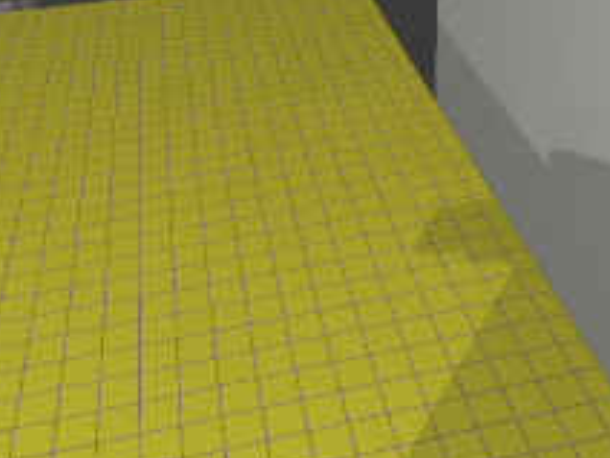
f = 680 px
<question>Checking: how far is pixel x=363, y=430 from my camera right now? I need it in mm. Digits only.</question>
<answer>259</answer>
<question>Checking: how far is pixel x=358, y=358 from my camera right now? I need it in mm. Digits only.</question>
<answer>289</answer>
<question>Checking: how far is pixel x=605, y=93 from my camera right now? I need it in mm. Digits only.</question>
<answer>392</answer>
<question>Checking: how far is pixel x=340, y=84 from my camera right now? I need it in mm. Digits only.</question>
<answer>486</answer>
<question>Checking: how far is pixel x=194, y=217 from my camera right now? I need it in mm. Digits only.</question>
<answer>382</answer>
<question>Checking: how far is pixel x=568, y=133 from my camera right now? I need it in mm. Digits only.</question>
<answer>447</answer>
